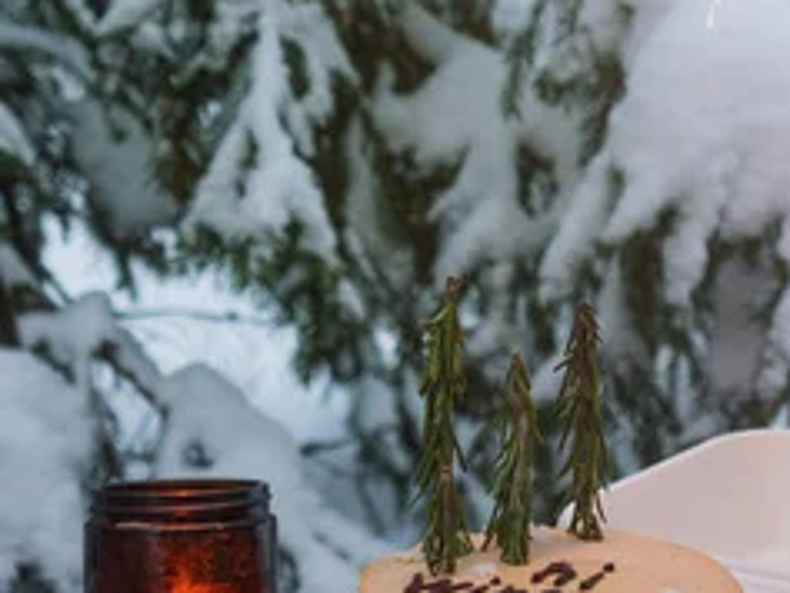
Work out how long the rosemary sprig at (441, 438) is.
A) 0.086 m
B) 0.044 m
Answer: A
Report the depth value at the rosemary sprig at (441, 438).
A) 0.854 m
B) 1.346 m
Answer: A
